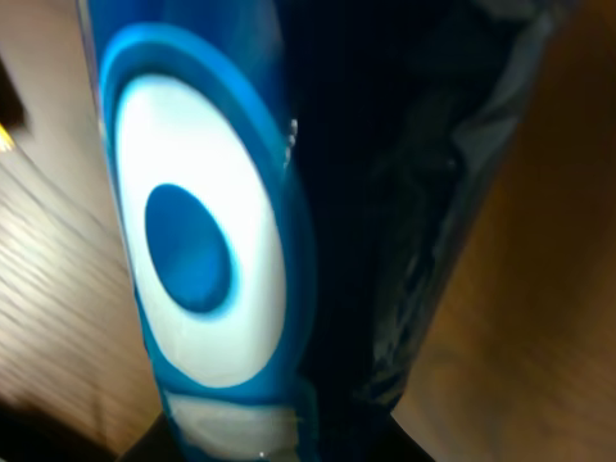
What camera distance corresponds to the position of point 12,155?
0.616 feet

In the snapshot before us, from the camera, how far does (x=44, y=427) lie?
60 mm

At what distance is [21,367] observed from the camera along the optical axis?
0.219 m

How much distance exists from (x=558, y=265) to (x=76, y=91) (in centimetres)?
29.6

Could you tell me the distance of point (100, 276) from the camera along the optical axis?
0.704 feet

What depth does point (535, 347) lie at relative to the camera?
0.295 m

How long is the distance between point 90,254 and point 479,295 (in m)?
0.232

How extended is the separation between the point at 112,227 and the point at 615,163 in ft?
0.960

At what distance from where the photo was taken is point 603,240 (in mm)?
280

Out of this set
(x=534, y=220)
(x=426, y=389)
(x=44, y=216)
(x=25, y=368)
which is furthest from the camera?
(x=534, y=220)

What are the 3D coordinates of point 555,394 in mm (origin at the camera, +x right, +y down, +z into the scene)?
(174, 116, 312)

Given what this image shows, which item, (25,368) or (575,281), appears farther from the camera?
(575,281)

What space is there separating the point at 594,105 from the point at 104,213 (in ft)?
0.910

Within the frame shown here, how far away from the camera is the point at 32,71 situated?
0.589 ft

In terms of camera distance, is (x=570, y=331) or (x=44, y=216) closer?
(x=44, y=216)

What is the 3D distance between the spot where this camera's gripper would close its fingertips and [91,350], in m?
0.177

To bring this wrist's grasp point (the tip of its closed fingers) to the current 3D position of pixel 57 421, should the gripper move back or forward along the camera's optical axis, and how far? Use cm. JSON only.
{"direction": "back", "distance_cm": 3.2}

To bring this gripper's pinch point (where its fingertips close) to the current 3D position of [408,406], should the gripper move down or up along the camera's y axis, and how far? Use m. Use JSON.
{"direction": "down", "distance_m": 0.078}

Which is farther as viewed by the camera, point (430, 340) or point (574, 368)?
point (574, 368)

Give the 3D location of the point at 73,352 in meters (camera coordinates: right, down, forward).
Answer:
(-0.133, 0.069, 0.224)

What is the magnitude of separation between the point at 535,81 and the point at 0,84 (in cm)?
27.2

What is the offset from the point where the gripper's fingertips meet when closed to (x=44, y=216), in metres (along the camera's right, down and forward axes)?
(-0.125, -0.042, 0.105)

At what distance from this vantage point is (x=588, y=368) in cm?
31.1

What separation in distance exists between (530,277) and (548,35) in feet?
0.464

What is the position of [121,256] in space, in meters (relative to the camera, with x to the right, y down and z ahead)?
(-0.100, 0.013, 0.214)

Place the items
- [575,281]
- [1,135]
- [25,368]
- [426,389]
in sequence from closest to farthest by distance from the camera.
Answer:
[426,389]
[1,135]
[25,368]
[575,281]

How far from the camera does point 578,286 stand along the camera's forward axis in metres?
0.288
